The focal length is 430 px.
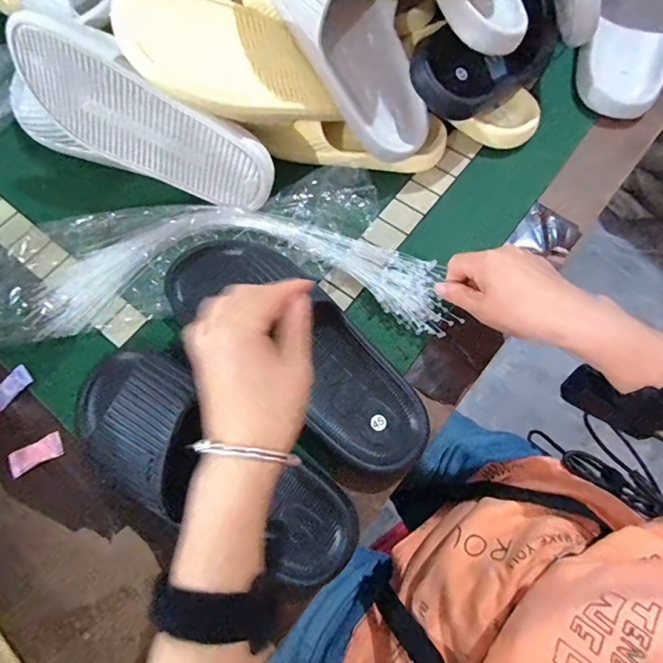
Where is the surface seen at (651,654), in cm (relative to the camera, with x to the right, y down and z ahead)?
(15.4, 15.5, 20.4)

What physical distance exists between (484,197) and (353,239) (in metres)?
0.15

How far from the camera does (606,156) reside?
1.625ft

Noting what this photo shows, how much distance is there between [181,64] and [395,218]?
0.793ft

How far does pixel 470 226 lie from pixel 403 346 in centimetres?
15.0

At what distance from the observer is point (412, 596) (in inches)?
14.06

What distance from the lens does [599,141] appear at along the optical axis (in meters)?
0.49

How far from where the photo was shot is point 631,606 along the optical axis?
0.22 metres

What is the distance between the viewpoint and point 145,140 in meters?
0.42

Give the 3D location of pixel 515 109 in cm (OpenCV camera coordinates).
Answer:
(20.5, -24.7, 47.5)

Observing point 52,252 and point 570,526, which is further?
point 52,252

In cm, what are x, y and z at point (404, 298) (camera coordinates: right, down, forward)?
(6.9, -3.1, 40.0)

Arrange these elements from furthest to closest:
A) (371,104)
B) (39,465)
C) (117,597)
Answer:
(371,104) → (39,465) → (117,597)

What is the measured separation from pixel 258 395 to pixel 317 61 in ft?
1.12

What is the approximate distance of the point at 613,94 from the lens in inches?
19.04

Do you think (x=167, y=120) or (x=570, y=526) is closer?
(x=570, y=526)

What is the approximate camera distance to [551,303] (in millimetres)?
315

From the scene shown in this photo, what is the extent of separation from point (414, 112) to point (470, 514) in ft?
1.32

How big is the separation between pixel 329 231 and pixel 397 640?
14.58 inches

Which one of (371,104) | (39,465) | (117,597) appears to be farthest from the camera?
(371,104)

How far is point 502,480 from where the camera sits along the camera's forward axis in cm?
41.8

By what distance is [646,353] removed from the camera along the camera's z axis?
29.4cm

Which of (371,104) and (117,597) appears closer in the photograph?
(117,597)
